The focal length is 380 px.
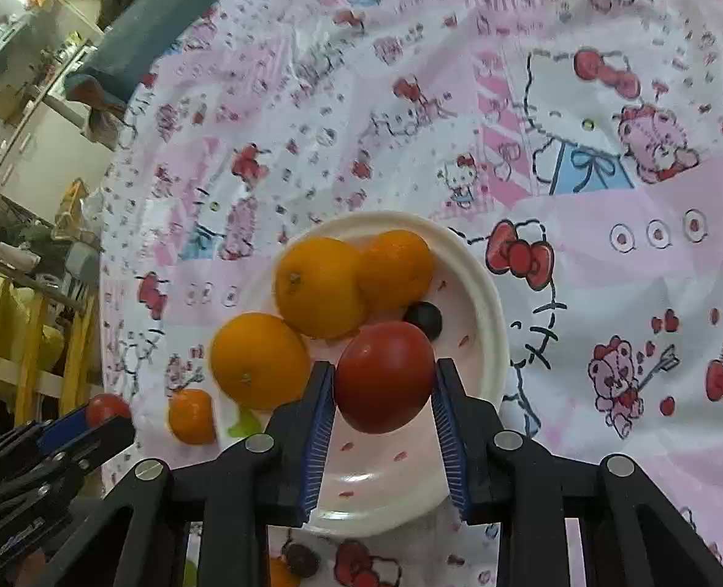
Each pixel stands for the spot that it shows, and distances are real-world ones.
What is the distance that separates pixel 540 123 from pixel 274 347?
222mm

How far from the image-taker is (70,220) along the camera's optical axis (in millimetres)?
1568

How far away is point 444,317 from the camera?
0.210m

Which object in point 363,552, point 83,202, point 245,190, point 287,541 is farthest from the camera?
point 83,202

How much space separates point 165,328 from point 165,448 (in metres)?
0.111

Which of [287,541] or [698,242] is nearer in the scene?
[698,242]

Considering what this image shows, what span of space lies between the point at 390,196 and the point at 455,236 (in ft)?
0.240

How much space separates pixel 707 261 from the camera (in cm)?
13.2

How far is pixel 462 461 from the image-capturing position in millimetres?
73

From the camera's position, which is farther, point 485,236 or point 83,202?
point 83,202

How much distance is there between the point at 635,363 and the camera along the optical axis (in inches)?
5.85

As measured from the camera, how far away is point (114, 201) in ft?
1.410

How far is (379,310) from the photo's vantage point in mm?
221

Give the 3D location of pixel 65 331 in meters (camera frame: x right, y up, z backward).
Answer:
(-1.550, -0.218, -1.521)

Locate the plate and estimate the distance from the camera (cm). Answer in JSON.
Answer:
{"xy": [485, 298], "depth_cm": 18.5}

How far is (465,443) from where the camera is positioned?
7.6 cm

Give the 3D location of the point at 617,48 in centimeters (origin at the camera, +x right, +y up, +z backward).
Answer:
(18.8, 18.1, -18.8)

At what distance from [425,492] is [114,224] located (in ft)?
1.620
